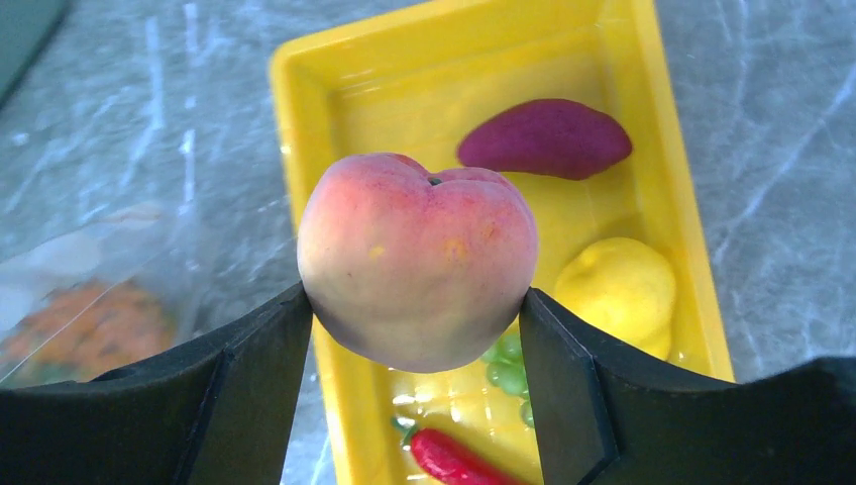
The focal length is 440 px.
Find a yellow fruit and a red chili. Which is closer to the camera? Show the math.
Yellow fruit: pixel (616, 285), depth ≈ 25.5 cm
Red chili: pixel (447, 460), depth ≈ 30.4 cm
Compare the depths: 25.5 < 30.4
Answer: yellow fruit
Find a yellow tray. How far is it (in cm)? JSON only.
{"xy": [388, 83], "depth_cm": 34.5}
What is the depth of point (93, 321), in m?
0.299
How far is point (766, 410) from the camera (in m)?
0.042
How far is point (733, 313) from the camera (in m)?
0.302
